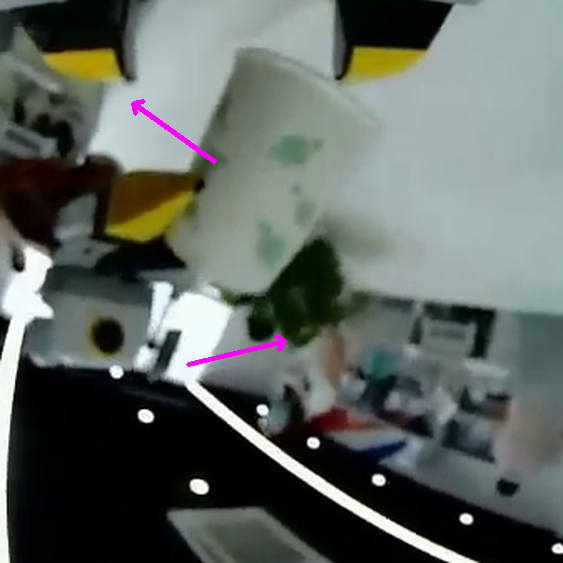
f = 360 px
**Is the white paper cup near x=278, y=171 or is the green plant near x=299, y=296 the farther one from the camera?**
green plant

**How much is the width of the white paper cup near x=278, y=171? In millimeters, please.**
51

